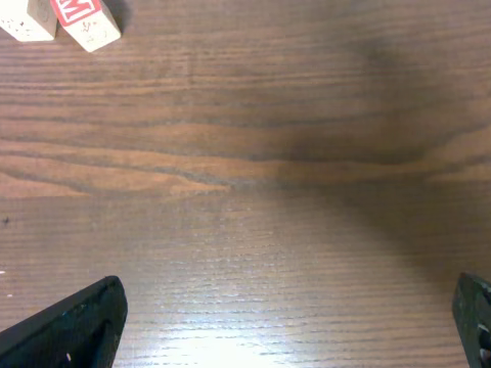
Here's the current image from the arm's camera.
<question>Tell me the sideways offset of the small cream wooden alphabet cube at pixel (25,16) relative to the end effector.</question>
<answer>Left 18.9 centimeters.</answer>
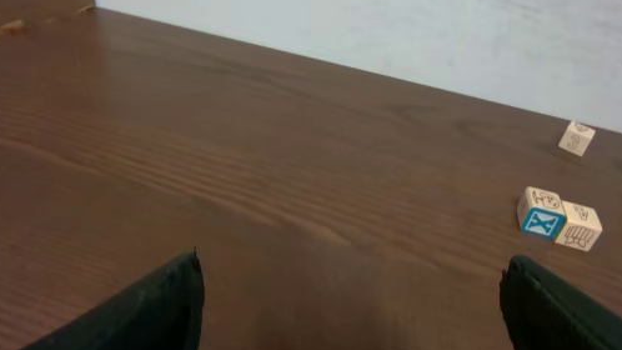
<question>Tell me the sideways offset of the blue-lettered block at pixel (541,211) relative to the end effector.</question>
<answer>Right 16.6 centimeters.</answer>
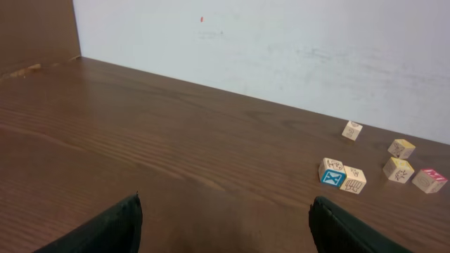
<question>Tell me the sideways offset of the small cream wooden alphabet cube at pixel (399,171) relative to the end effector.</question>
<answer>Right 30.3 centimeters.</answer>
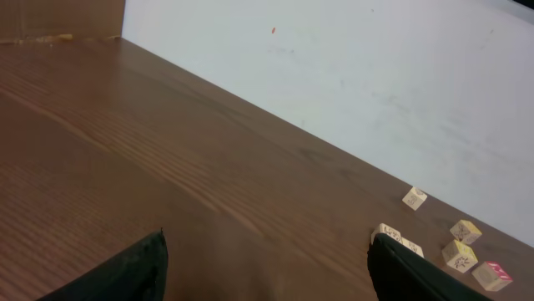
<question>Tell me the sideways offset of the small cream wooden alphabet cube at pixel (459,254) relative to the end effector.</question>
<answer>Right 28.6 centimeters.</answer>
